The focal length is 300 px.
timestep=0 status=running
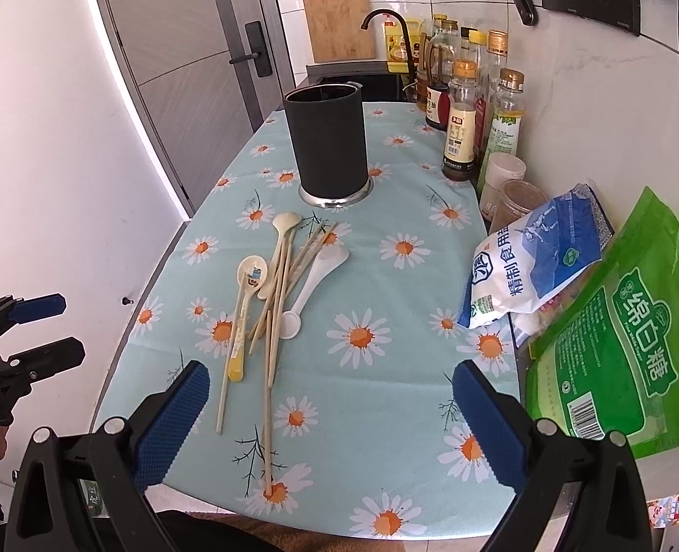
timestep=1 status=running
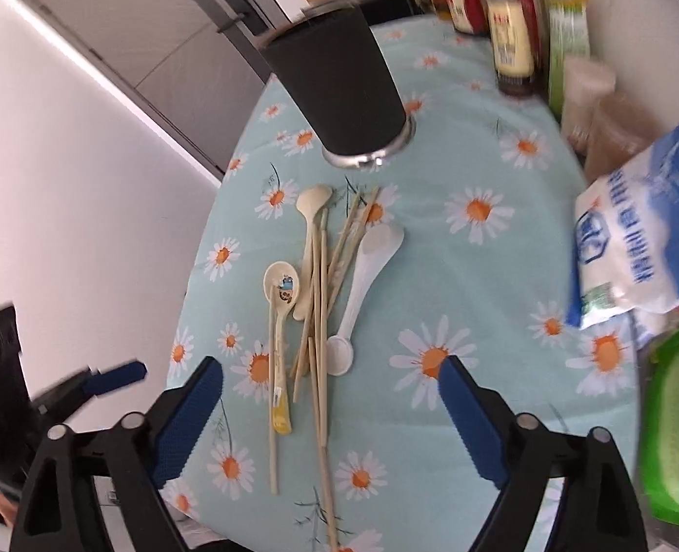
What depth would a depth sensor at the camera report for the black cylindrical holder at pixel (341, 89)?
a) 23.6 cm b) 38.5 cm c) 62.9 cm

a) 23.6 cm

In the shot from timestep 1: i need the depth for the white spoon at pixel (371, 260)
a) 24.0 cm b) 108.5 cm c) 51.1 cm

a) 24.0 cm

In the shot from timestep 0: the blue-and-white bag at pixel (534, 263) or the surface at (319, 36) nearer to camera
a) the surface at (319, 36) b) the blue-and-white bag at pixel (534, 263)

b) the blue-and-white bag at pixel (534, 263)

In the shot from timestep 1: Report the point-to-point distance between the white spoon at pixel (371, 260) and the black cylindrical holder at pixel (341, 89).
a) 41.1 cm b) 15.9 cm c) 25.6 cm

b) 15.9 cm

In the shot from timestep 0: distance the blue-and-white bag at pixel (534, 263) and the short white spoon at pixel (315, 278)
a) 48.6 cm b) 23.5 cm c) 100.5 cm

b) 23.5 cm

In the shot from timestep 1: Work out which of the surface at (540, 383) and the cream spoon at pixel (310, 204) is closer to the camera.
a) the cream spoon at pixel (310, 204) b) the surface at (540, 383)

b) the surface at (540, 383)

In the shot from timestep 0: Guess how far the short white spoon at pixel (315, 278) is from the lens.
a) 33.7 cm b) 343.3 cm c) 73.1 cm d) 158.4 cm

a) 33.7 cm

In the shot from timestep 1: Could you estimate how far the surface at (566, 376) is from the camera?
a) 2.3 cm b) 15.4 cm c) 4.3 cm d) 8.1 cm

b) 15.4 cm

